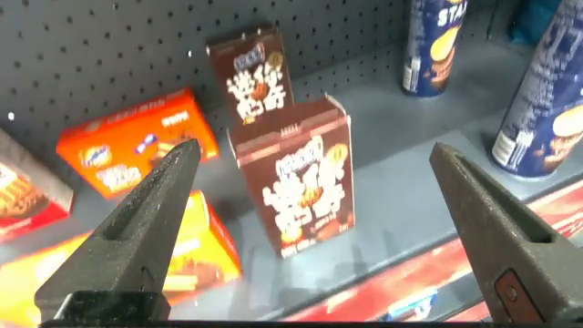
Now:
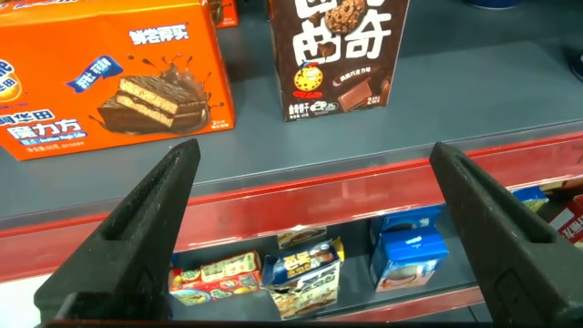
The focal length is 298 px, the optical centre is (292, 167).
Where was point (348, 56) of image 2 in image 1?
[318, 216]
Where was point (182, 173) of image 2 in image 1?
on the gripper
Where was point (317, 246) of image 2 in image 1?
hidden
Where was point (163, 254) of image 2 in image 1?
on the gripper
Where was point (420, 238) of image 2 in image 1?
hidden
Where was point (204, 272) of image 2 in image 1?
out of view
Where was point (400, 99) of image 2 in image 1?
[364, 217]
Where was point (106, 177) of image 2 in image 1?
out of view
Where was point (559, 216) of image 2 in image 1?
hidden
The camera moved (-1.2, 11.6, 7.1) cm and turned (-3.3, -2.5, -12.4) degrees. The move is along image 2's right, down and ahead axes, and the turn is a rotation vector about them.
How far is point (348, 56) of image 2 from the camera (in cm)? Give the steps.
In image 1: (318, 216)
Lens distortion: small
Without the rotation = (318, 216) rotated by (3.3, 2.5, 12.4) degrees = (322, 205)
Disparity in y = 205 - 56 = 149 px
Pixels from centre = 205 - 167 = 38 px
Depth = (focal length * move down - pixels from centre * move ahead) / disparity = (298 * 11.6 - 38 * 7.1) / 149 = (3456.8 - 269.8) / 149 = 3187 / 149 = 21.4 cm
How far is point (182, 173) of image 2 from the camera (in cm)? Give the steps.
In image 1: it moves with the camera, so can't triangulate
Depth by eye: about 10.9 cm
